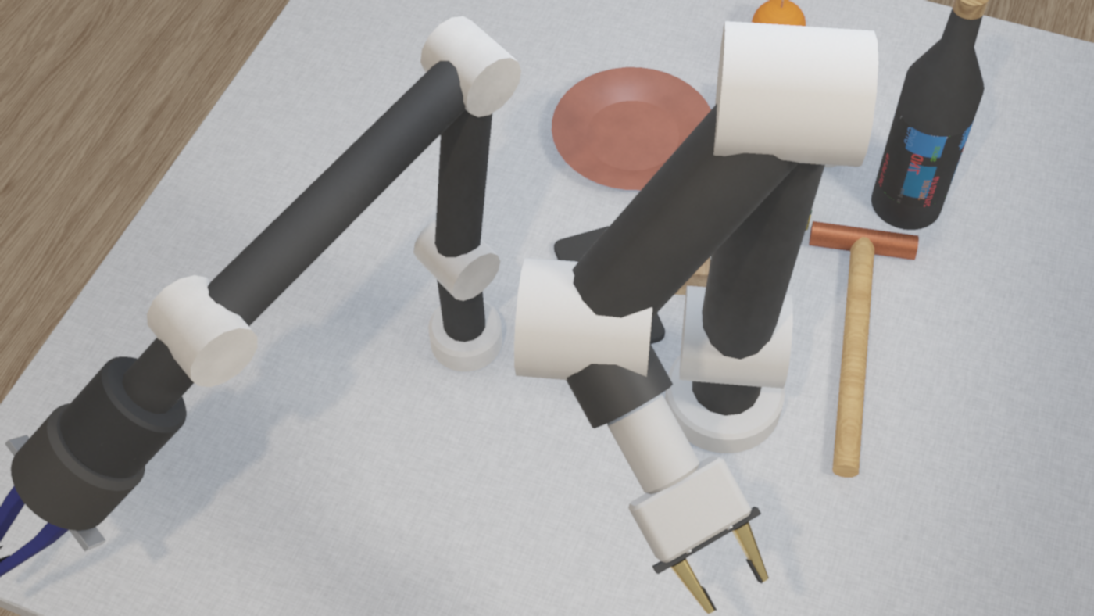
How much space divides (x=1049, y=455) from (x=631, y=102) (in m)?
0.597

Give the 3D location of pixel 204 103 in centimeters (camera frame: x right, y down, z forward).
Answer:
(-63.4, -37.8, 253.8)

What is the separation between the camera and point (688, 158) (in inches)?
35.35

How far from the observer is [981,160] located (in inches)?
59.96

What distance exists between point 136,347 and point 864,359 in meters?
0.734

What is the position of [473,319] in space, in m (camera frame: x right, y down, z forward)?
(-0.071, 0.011, 1.328)

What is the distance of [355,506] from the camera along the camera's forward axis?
1.295 metres

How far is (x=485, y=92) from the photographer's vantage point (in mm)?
1083

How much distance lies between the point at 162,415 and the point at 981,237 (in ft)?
2.905

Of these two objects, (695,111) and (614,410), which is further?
(695,111)

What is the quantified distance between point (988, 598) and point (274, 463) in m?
0.674

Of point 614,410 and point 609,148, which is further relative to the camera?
point 609,148

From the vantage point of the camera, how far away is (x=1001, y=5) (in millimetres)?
2651

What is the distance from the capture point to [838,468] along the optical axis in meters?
1.292

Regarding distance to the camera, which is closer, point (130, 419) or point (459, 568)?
point (130, 419)

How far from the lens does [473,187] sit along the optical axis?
3.866 feet

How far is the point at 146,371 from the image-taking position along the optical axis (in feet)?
3.258
